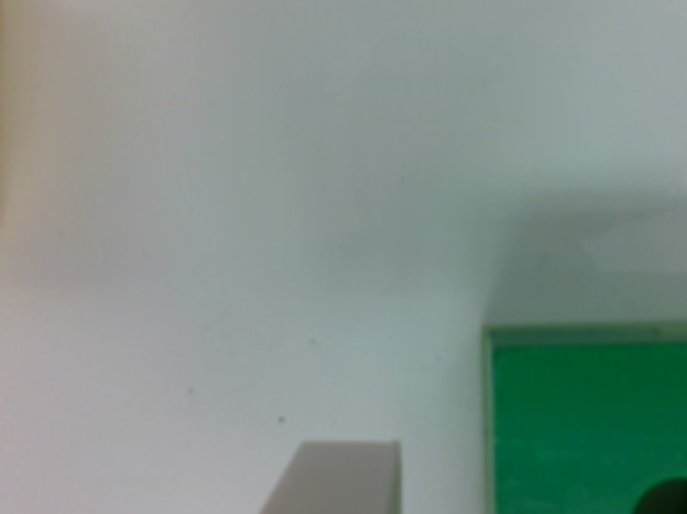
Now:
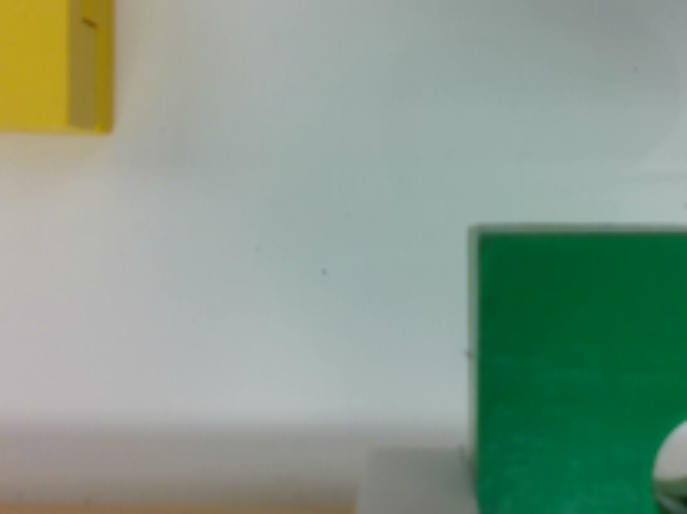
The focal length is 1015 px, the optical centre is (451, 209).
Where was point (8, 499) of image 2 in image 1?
out of view
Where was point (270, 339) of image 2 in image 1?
[212, 510]
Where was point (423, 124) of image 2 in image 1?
[410, 219]
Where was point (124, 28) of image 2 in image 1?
[10, 100]
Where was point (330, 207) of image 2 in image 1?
[289, 331]
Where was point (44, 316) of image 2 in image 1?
out of view
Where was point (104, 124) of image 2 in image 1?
out of view
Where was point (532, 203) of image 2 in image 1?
[557, 320]
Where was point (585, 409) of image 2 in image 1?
moved
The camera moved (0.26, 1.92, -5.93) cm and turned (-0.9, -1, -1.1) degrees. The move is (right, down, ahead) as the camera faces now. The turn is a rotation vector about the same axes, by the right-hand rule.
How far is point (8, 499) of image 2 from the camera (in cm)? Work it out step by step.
In image 1: out of view, so can't triangulate
Depth by eye ≈ 24.8 cm
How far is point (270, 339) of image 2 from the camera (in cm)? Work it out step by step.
In image 1: (212, 510)
Lens distortion: small
Without the rotation = (212, 510) rotated by (0.9, 1, 1.1) degrees = (226, 487)
Shift in y = 487 − 339 = 148 px
Pixels from centre = 487 − 209 = 278 px
Depth = (focal length × move down − pixels from centre × move ahead) / shift = (1015 × 1.92 − 278 × (-5.93)) / 148 = (1948.8 − (-1648.54)) / 148 = 3597.34 / 148 = 24.3 cm
